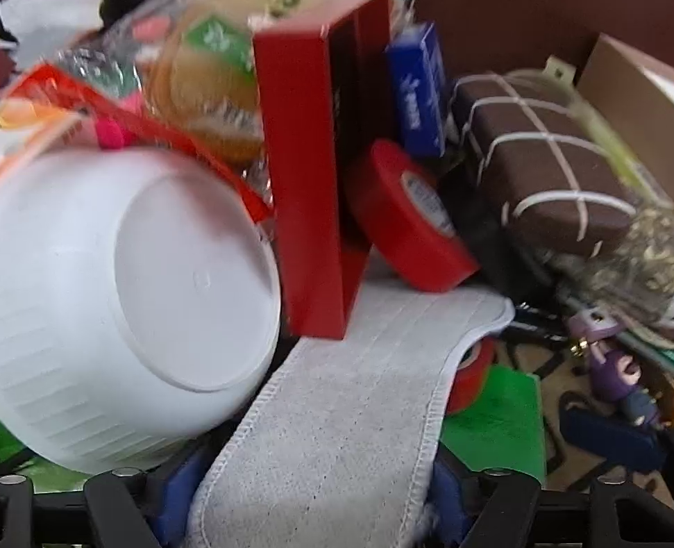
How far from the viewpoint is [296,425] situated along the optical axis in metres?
0.135

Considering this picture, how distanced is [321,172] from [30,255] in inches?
3.08

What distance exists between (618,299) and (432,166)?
113 mm

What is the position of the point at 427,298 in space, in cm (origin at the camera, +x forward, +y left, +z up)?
(20.8, -3.7, -1.0)

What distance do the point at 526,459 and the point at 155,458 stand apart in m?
0.140

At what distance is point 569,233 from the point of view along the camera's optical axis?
180mm

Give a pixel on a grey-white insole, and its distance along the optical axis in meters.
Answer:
[331, 430], 0.134 meters

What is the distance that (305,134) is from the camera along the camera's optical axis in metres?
0.127

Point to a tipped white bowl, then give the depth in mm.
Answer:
[123,305], 117 mm

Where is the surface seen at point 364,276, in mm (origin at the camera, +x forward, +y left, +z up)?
(214, -11, -1)

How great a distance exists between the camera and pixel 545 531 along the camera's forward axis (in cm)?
8.3

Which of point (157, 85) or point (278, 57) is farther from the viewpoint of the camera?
point (157, 85)

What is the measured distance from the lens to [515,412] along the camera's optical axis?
20.3cm

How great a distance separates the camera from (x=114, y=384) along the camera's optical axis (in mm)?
119

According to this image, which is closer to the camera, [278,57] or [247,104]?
[278,57]

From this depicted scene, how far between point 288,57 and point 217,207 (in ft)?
0.171

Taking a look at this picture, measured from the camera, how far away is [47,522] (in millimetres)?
77

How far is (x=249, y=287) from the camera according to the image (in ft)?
0.512

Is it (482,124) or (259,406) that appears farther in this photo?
(482,124)
